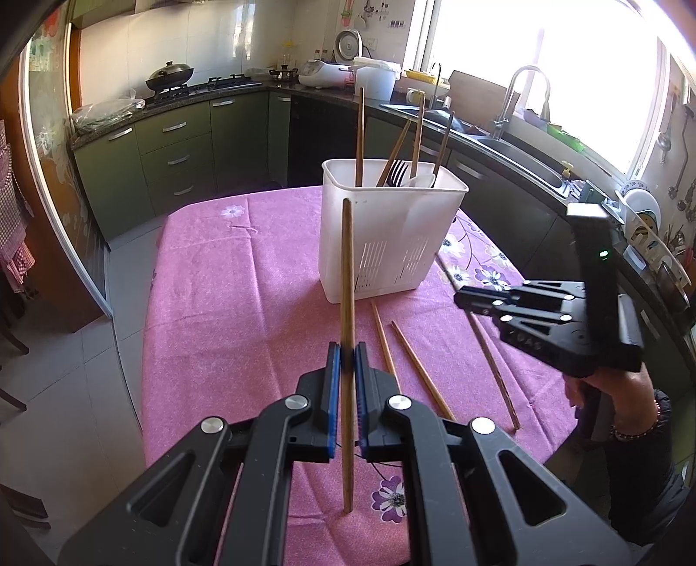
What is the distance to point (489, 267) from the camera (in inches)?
16.34

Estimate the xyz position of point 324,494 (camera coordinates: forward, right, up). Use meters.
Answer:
(0.180, -0.018, -0.181)

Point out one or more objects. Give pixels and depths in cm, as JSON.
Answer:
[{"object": "table", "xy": [262, 277], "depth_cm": 33.6}]

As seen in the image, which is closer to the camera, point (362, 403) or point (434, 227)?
point (362, 403)

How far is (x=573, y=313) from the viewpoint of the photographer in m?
0.152

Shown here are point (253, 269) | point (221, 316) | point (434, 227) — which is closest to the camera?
point (434, 227)

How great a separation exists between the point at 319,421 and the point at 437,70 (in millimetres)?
1802

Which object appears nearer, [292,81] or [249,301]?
[249,301]

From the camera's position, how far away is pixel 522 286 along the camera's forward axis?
21.9 cm

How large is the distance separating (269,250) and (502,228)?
72.6 centimetres

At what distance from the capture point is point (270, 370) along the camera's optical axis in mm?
255

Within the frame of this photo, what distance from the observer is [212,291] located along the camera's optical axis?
311 mm

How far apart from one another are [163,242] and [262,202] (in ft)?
0.629

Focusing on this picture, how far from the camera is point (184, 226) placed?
392 mm

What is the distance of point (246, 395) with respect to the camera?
0.234 meters

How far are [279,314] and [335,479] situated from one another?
7.51 inches

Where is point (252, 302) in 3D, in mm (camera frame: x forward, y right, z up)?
(309, -112, -21)

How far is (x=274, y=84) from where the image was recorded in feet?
4.347
